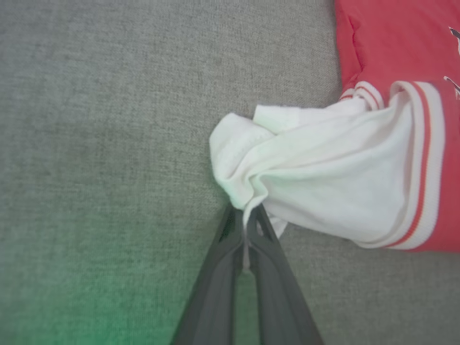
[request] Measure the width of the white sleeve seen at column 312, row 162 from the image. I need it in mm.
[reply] Around 49 millimeters, I'd say.
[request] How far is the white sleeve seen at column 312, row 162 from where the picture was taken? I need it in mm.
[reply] That's 87 millimeters.
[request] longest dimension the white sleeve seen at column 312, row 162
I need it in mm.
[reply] It measures roughly 72 millimeters.
